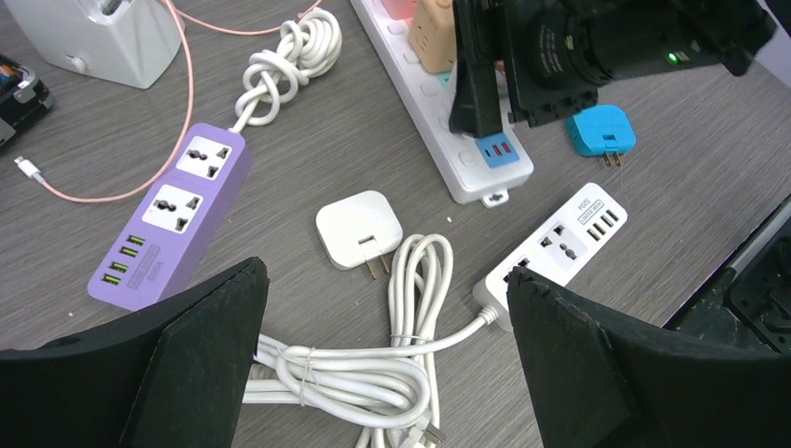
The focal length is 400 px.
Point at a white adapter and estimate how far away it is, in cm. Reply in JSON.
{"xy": [359, 228], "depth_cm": 33.7}
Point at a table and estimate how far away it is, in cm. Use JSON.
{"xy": [700, 215], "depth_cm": 41.8}
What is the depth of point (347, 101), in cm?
40.8
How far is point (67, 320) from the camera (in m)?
0.29
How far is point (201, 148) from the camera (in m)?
0.33
